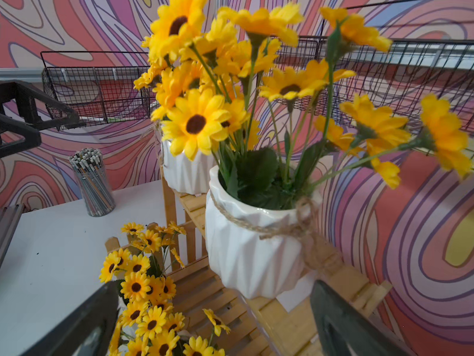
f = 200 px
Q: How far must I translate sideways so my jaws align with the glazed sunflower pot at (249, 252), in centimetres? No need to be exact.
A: right 2 centimetres
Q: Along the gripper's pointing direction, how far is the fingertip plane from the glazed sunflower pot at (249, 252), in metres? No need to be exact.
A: about 0.04 metres
